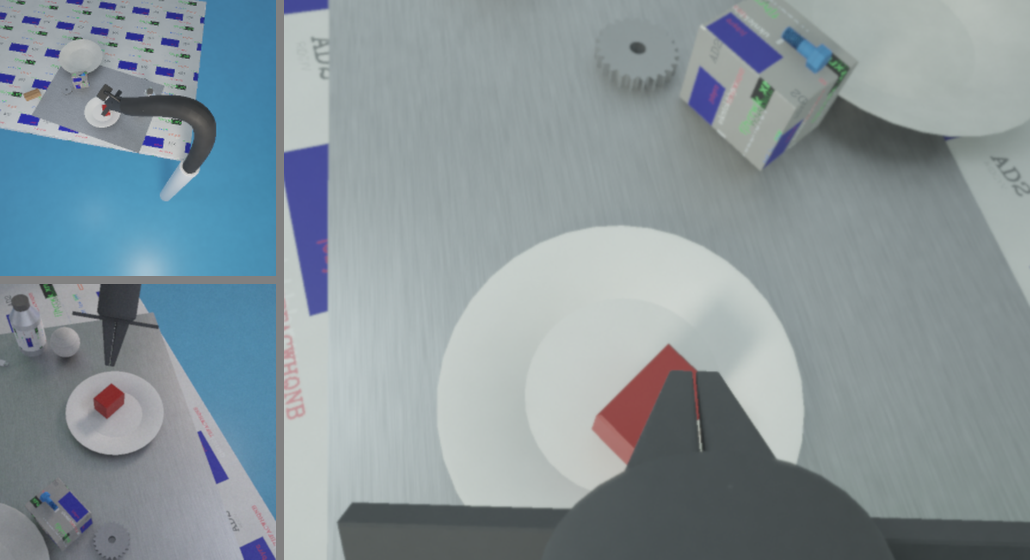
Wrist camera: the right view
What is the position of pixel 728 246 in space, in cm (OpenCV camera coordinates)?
(4.2, -2.0, 32.4)

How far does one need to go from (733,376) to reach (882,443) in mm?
87

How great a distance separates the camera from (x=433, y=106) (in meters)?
0.330

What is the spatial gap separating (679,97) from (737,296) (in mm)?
150

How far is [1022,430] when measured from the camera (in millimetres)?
306

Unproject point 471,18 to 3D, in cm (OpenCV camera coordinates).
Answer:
(-12.2, -17.2, 36.3)

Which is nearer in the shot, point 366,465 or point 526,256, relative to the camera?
point 366,465

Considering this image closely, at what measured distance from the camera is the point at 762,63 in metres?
0.309

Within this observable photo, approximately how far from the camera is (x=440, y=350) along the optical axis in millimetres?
271

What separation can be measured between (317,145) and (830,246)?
0.301 meters

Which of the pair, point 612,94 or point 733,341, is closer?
point 733,341

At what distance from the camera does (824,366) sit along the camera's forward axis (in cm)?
30.2

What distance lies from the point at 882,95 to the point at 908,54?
5.8cm

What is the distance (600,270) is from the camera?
0.292 m

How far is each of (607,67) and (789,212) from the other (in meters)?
0.149

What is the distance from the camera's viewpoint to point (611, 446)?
254 mm

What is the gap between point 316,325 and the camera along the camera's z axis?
267 mm

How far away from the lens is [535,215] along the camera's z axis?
311mm

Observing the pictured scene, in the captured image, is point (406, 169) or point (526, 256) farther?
point (406, 169)

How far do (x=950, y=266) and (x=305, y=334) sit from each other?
14.26 inches

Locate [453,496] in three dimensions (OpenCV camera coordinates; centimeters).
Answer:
(-9.1, 9.6, 24.6)

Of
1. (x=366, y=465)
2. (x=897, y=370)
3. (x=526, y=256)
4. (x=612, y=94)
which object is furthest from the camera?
(x=612, y=94)

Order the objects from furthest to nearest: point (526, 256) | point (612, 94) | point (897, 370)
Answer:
point (612, 94) > point (897, 370) > point (526, 256)
